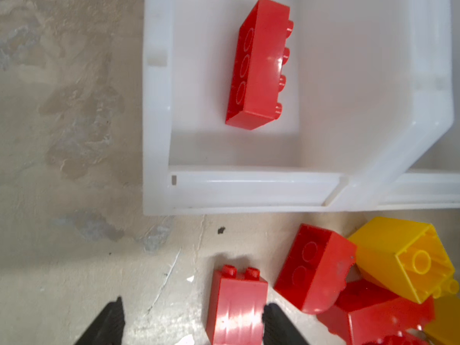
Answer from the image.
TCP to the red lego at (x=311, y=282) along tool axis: 45 mm
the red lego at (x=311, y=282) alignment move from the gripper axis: right: 68 mm; down: 33 mm
